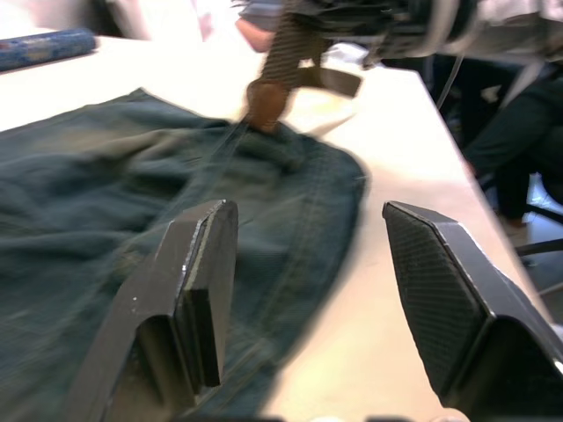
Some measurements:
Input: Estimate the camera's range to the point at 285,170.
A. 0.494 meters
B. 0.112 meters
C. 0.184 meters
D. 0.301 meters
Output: D. 0.301 meters
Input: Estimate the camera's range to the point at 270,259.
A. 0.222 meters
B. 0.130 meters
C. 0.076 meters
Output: A. 0.222 meters
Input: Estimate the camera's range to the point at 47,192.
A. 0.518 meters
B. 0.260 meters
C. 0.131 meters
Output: B. 0.260 meters
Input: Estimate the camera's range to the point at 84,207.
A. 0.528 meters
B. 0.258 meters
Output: B. 0.258 meters
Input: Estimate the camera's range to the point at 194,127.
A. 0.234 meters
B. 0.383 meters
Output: B. 0.383 meters
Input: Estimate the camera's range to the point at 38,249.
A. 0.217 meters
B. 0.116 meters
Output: A. 0.217 meters
